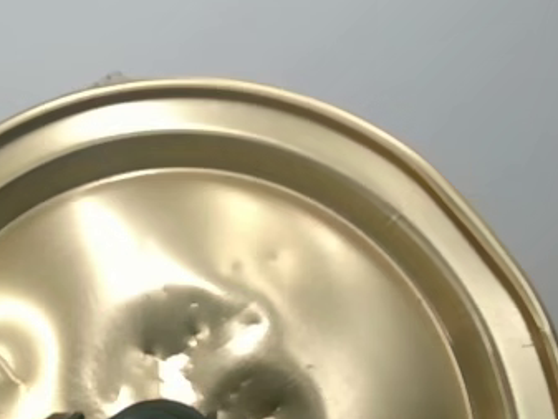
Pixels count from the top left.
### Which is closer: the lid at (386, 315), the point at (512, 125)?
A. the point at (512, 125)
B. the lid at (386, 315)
B. the lid at (386, 315)

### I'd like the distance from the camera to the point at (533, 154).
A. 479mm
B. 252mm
A. 479mm

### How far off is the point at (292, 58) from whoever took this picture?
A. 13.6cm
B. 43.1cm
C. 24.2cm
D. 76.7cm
B. 43.1cm

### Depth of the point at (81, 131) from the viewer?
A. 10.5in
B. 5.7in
B. 5.7in

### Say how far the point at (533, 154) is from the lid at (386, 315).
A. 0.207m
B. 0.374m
B. 0.374m

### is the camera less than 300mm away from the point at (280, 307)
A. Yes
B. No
A. Yes

